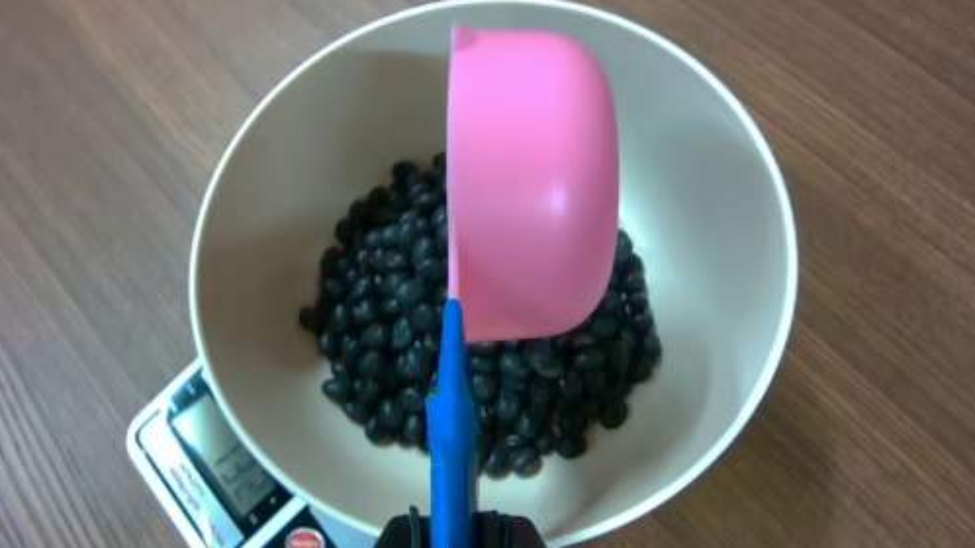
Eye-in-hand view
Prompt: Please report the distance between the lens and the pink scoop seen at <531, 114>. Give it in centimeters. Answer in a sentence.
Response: Along the camera's viewing axis, the pink scoop seen at <531, 114> is 12.6 centimeters out.

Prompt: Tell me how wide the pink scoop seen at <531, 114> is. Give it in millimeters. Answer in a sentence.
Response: A gripper closing on the pink scoop seen at <531, 114> needs an opening of about 35 millimeters.

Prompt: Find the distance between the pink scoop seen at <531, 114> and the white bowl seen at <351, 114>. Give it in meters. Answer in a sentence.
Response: The segment joining the pink scoop seen at <531, 114> and the white bowl seen at <351, 114> has a length of 0.113 meters.

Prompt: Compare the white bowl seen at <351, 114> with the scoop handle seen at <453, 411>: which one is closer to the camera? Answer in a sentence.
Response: Between the white bowl seen at <351, 114> and the scoop handle seen at <453, 411>, the one more in the foreground is the scoop handle.

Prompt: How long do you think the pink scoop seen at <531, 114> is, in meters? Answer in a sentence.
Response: A ruler laid along the pink scoop seen at <531, 114> would read about 0.068 meters.

